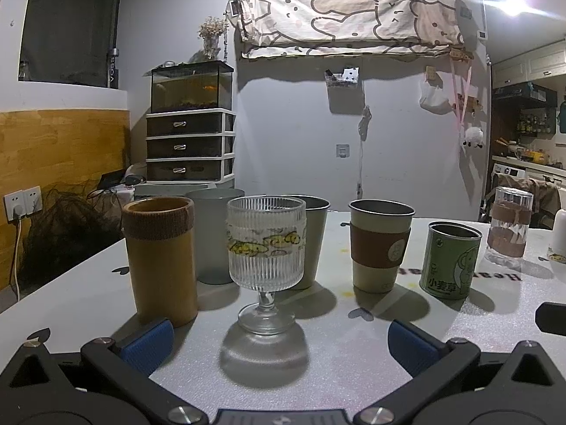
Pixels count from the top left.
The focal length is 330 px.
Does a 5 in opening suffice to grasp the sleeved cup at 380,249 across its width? Yes.
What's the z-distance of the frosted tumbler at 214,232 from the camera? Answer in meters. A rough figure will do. Roughly 0.38 m.
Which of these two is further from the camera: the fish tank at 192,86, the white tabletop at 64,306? The fish tank.
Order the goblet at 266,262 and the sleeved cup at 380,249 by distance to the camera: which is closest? The goblet.
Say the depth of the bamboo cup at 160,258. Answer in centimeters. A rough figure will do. Roughly 28 cm.
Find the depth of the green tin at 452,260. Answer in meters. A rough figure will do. Roughly 0.35 m.
